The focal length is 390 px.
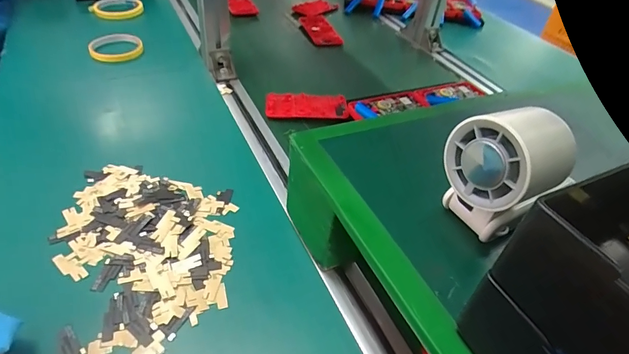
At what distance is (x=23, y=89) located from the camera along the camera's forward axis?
703mm

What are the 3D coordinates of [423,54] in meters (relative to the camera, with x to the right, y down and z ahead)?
(0.219, -0.247, 0.780)

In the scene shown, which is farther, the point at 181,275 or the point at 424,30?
the point at 424,30

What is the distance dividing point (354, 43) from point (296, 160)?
1.534ft

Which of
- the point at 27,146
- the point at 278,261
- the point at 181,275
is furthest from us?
the point at 27,146

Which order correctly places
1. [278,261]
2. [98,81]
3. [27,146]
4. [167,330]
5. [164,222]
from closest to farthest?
1. [167,330]
2. [164,222]
3. [278,261]
4. [98,81]
5. [27,146]

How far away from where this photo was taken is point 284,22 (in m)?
0.851

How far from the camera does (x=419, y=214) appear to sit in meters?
0.445

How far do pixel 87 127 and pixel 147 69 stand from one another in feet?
0.704

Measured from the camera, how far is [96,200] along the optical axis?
0.424 meters

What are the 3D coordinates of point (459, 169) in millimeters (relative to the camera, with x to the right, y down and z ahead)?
(100, -5, 269)

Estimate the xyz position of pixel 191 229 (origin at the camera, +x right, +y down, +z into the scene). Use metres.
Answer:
(-0.127, 0.054, 0.403)

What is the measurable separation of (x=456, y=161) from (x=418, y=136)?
5.58 inches

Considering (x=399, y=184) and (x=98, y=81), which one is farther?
(x=98, y=81)

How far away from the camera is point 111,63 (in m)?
0.648

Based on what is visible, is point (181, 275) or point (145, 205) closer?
point (181, 275)

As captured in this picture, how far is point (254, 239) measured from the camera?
2.049 ft

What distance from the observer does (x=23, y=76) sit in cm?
68.8

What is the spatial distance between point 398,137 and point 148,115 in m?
0.568

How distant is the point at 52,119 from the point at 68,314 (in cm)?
56.3

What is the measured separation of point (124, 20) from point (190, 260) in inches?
23.23

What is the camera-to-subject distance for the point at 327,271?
15.08 inches

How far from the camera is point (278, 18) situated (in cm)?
85.4
